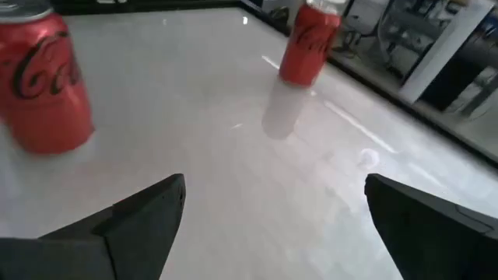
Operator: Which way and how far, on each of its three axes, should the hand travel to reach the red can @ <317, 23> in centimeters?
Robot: Right: 8cm; up: 8cm; forward: 28cm
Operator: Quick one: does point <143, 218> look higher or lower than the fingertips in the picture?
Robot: Lower
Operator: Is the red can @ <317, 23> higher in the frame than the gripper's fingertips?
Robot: Yes
